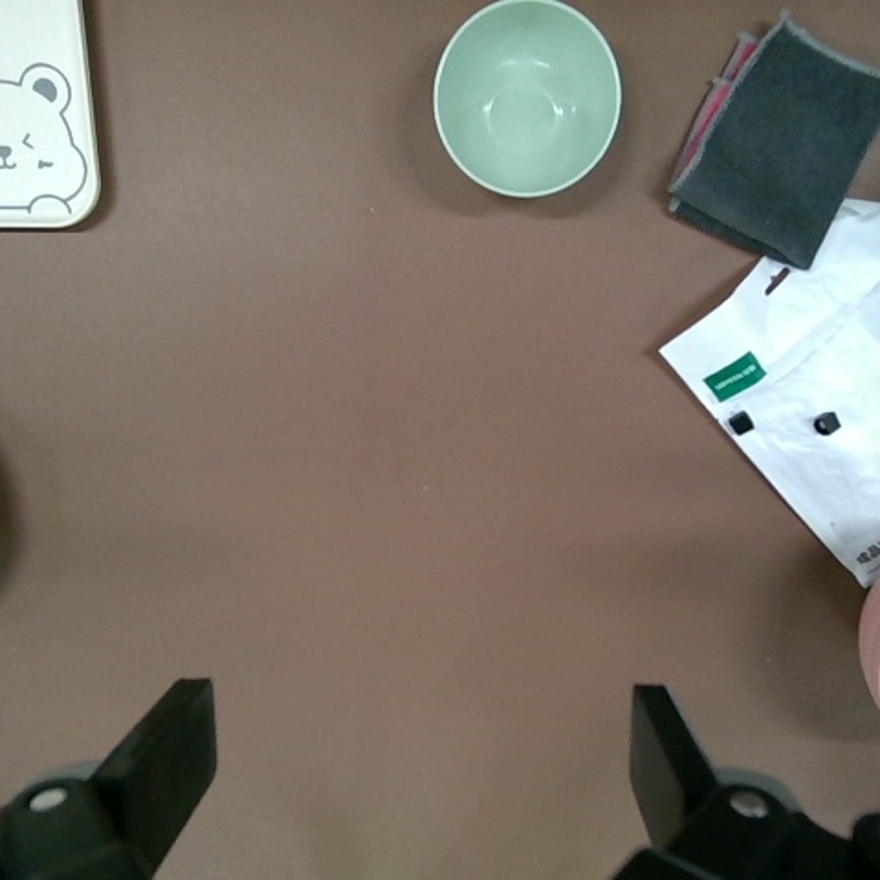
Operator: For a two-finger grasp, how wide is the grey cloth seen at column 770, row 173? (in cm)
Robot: Something like 10.5 centimetres.
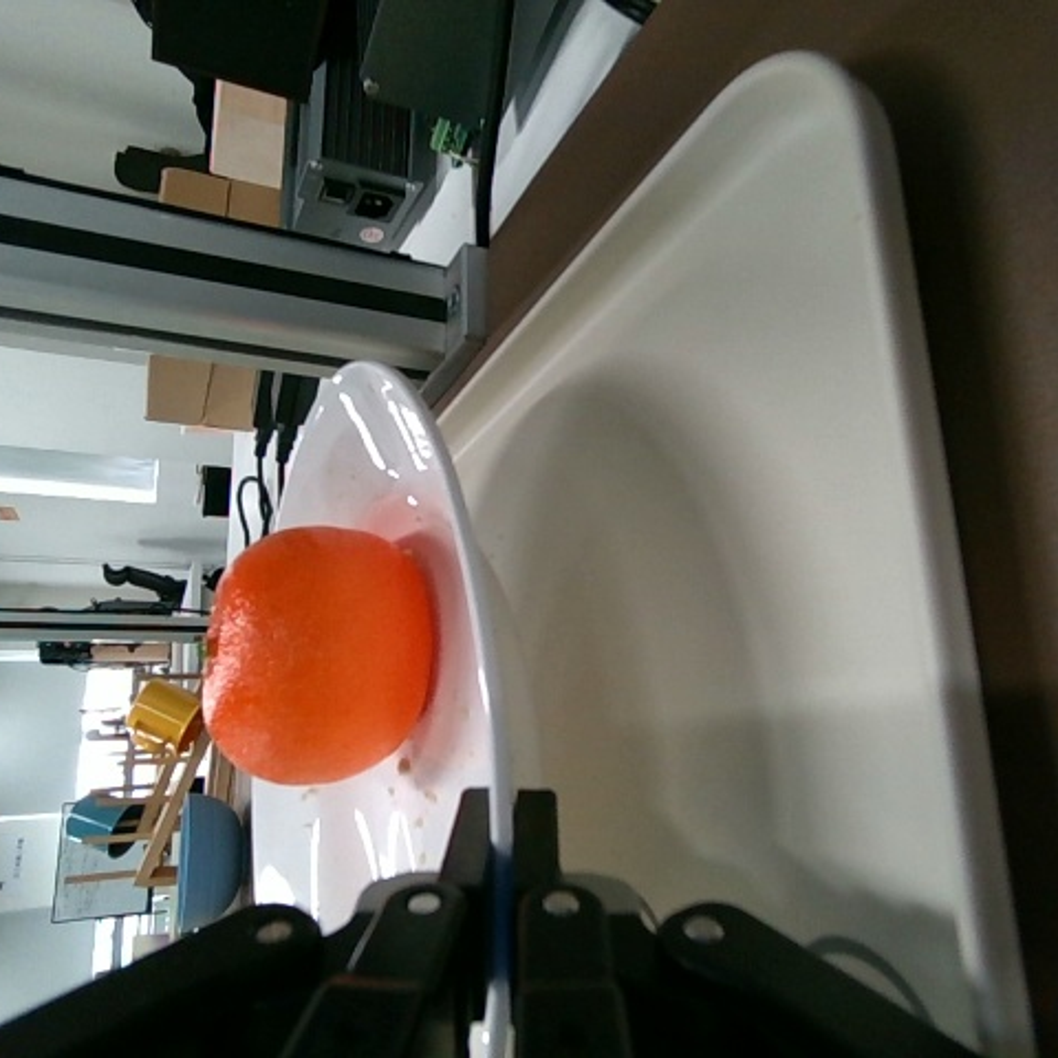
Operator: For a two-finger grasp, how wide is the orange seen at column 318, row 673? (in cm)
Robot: Something like 5.8 centimetres.
